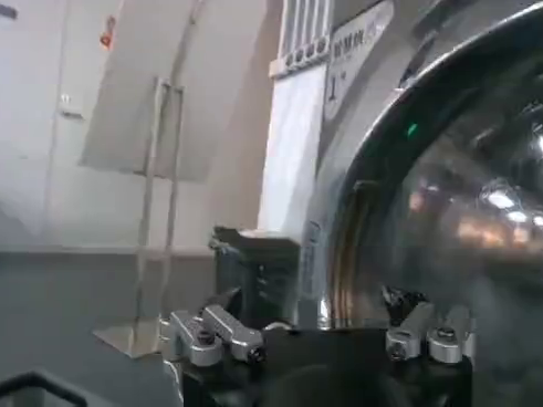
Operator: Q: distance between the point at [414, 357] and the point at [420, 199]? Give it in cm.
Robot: 27.2 cm.
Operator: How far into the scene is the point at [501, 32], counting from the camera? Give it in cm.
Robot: 26.5 cm.
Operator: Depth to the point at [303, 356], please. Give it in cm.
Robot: 14.5 cm.
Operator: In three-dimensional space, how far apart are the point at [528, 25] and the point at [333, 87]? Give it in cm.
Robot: 27.3 cm.
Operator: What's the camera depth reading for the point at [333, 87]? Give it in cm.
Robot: 50.4 cm.
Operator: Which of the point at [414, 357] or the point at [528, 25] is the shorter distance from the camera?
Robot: The point at [414, 357].
